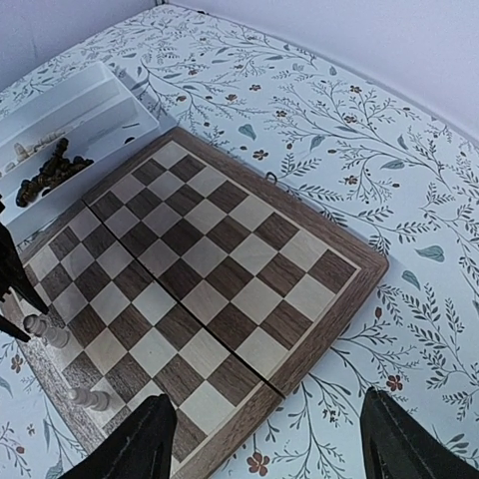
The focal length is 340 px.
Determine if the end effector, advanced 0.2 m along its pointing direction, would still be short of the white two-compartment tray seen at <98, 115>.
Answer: Yes.
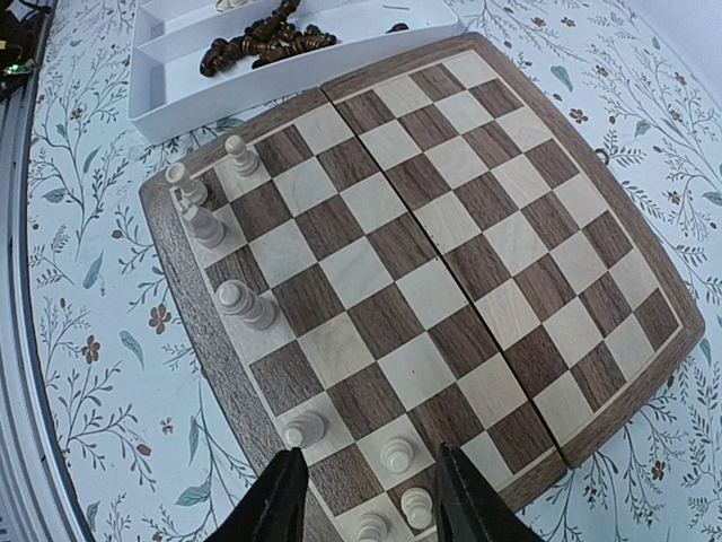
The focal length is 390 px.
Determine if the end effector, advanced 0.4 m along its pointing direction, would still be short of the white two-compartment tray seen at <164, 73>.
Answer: No.
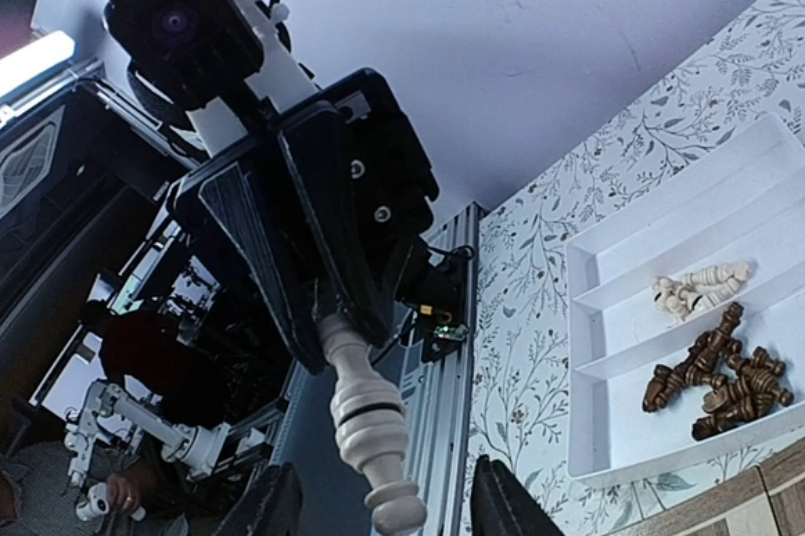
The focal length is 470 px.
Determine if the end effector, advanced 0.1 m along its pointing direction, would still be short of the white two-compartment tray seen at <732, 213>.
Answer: Yes.
